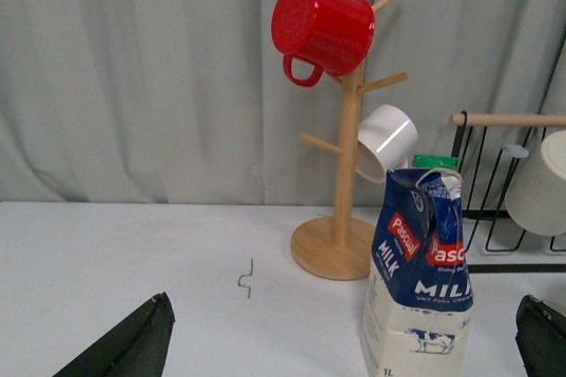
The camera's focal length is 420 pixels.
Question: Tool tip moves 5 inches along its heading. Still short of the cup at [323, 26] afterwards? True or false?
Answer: True.

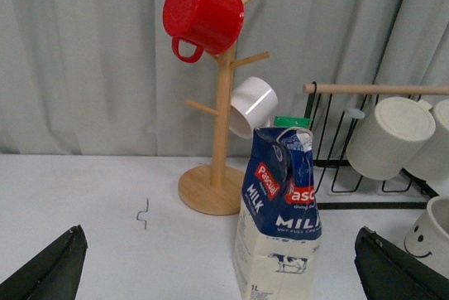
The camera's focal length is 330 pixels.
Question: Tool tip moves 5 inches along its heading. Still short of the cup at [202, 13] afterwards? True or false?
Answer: True.

